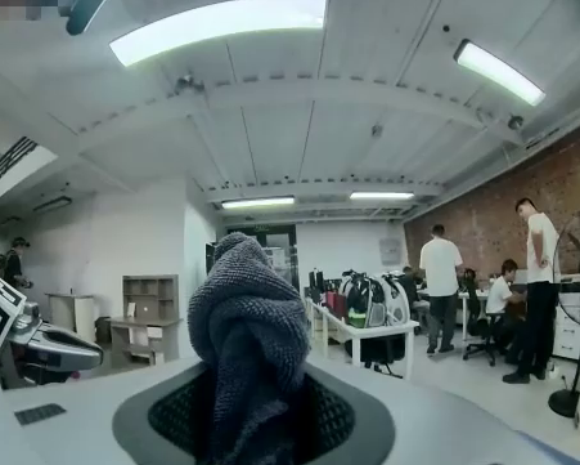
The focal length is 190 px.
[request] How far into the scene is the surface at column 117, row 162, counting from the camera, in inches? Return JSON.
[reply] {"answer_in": 79.4}
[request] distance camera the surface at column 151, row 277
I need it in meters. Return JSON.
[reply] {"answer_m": 2.173}
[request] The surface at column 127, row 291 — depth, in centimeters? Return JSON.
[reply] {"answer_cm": 209.6}
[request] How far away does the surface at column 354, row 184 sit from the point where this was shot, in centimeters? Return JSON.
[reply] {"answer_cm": 369.7}
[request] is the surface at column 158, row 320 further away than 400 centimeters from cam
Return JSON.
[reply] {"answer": false}
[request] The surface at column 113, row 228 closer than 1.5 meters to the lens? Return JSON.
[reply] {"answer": false}
